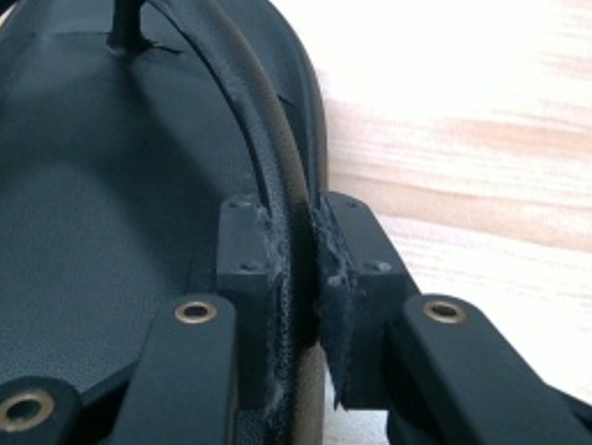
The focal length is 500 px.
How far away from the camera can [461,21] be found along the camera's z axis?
21.7 cm

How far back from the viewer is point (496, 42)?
0.21m

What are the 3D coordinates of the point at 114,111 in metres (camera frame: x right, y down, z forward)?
(-0.070, -0.042, 0.185)

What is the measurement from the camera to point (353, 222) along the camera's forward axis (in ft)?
0.30

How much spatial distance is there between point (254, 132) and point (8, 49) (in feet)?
0.52

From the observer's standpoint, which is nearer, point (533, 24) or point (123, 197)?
point (123, 197)

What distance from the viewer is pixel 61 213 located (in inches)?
6.58

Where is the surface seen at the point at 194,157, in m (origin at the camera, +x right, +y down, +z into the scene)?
(-0.037, -0.023, 0.177)

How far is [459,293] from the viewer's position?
0.547ft

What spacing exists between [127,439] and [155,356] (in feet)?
0.04

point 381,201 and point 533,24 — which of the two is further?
point 533,24

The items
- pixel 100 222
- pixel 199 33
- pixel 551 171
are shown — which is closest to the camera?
pixel 199 33

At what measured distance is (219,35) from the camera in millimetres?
102

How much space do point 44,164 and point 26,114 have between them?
0.03 metres

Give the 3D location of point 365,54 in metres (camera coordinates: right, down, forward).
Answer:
(0.028, -0.070, 0.209)

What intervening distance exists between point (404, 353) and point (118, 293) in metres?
0.11

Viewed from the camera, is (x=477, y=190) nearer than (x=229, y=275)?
No

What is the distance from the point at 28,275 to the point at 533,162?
180 mm

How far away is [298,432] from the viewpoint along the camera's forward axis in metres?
0.09

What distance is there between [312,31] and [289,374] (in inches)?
6.64

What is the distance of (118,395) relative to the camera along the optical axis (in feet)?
0.21

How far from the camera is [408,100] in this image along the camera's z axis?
0.20 m

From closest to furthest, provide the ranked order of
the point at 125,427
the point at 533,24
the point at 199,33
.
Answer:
the point at 125,427, the point at 199,33, the point at 533,24
